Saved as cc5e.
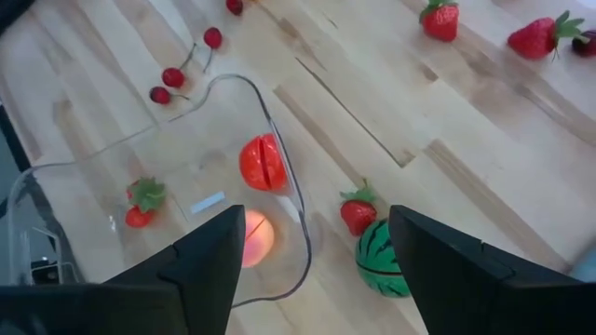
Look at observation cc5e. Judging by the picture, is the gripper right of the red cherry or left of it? Right.
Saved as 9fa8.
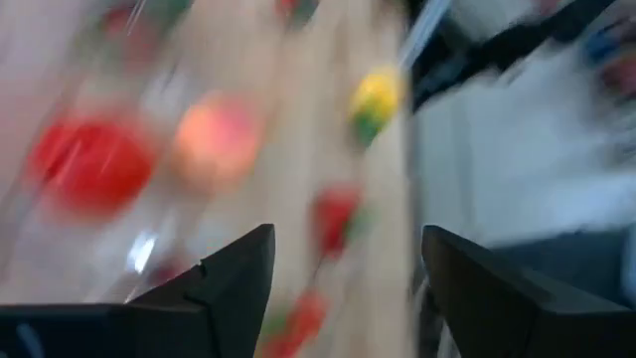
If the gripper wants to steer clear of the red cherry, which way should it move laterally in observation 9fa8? Right.
